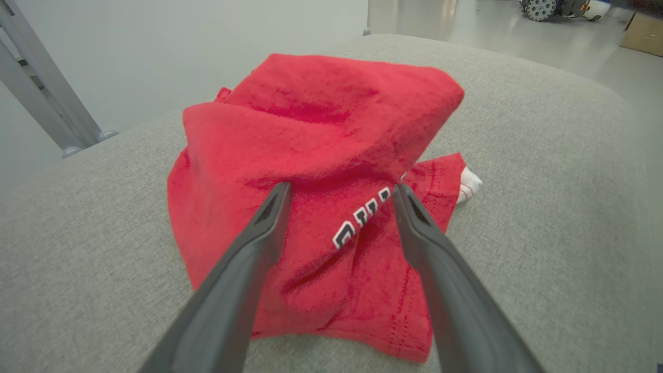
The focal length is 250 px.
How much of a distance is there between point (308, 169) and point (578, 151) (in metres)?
0.273

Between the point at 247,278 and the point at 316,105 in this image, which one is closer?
the point at 247,278

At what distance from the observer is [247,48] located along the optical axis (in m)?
0.669

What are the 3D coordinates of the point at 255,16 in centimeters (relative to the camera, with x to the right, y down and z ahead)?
(-19.9, -41.6, 64.3)

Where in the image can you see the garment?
(311, 155)

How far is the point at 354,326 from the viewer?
117mm

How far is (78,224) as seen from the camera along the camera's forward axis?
167 mm

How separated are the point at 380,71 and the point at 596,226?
7.75 inches

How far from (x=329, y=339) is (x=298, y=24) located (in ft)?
2.748

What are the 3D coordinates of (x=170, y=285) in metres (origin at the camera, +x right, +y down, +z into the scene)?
(-0.088, 0.059, 0.135)

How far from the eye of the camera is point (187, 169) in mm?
156

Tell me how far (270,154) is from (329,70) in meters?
0.047

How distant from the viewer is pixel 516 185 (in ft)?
0.637

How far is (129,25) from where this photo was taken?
0.466 m

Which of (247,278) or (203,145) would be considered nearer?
(247,278)

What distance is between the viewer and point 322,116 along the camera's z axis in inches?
4.54

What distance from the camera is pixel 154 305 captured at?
0.128 m
